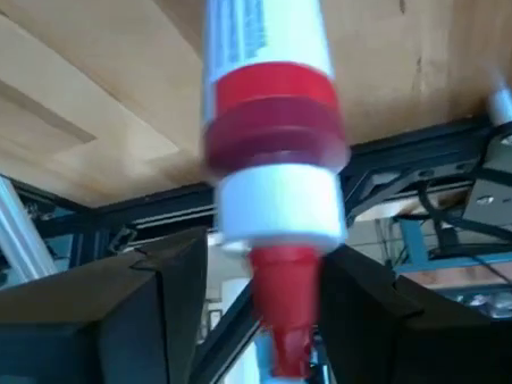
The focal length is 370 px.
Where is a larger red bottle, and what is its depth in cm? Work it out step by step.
Pixel: (277, 150)
Edge pixels: (215, 177), (337, 174)
Size in the image = sqrt((337 - 215)^2 + (177 - 174)^2) = 122 px
Real size: about 2.8 cm
Distance from the camera = focal length * real size / size in the image = 370 * 2.8 / 122 = 8.5 cm
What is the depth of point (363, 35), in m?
0.15
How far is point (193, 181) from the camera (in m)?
0.29
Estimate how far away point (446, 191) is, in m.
0.27
